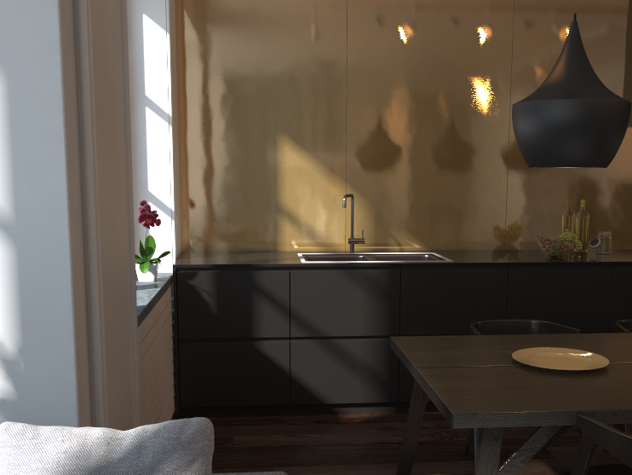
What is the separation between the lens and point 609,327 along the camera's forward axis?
440 centimetres

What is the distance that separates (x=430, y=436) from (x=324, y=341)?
2.60 feet

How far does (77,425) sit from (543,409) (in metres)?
1.36

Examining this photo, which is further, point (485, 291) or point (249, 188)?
point (249, 188)

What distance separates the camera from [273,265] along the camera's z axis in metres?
4.21

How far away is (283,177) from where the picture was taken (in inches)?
192

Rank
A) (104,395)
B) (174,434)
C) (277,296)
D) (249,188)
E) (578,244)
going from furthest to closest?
(249,188) > (578,244) > (277,296) > (104,395) > (174,434)

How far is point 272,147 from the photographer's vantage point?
4.85 metres

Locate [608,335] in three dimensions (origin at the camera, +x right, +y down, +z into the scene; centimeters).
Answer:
(130, 44, 331)

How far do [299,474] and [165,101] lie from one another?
219 centimetres

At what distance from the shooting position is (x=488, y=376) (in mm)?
2628

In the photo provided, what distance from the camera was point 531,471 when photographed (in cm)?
348

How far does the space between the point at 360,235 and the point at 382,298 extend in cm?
76

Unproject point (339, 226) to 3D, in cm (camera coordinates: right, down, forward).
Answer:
(15, -7, 493)

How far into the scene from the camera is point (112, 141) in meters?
2.63

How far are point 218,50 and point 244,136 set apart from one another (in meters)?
0.54

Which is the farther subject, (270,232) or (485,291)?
(270,232)

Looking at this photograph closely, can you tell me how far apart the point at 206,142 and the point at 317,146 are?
2.30 ft

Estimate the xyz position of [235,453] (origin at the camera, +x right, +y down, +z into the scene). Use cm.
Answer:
(-40, 108, 372)

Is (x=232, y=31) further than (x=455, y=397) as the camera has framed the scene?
Yes

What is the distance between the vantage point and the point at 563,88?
8.61ft

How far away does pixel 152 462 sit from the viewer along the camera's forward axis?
1.60 metres

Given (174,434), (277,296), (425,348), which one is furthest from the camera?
(277,296)
